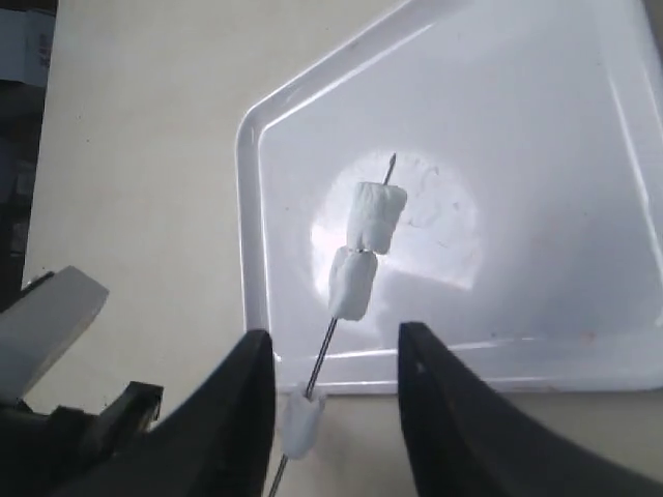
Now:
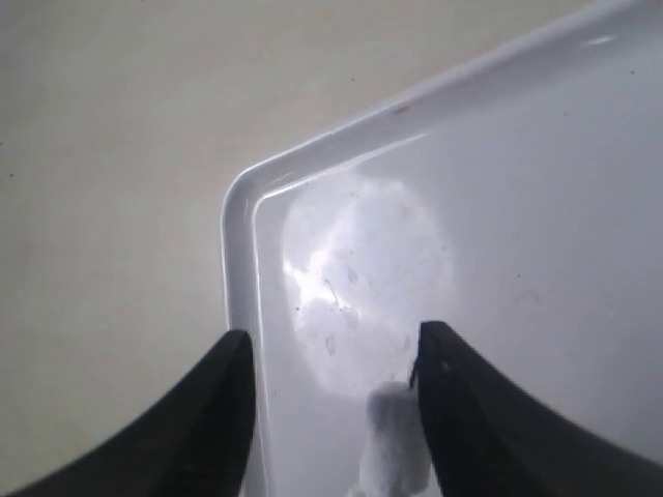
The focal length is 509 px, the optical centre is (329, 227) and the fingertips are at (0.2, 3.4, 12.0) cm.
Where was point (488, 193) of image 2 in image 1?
[415, 98]
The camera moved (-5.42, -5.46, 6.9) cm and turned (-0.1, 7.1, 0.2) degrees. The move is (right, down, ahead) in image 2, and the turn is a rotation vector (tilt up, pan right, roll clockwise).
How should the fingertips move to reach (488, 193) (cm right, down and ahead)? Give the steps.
Same point in image 1: (415, 98)
Lens distortion: small
With the camera's turn undone = (415, 98) rotated by (0.1, -7.1, -0.2) degrees = (351, 99)
Parallax in x = 351 - 488 = -137 px
Pixels from centre = 351 - 329 = 22 px
Depth = (focal length * move right - pixels from centre * move ahead) / parallax = (509 * (-5.42) - 22 * 6.9) / (-137) = (-2758.78 - 151.8) / (-137) = -2910.58 / (-137) = 21.2 cm
Right of the camera = (x - centre x) * depth / focal length = (488 - 329) * 21.2 / 509 = 6.6 cm
Down from the camera = (y - centre y) * depth / focal length = (193 - 227) * 21.2 / 509 = -1.4 cm
Offset = (right, down, depth) - fingertips = (6.6, -1.4, 21.2) - (0.2, 3.4, 12.0) = (6.4, -4.8, 9.2) cm
Would the fingertips close on that exact spot? no
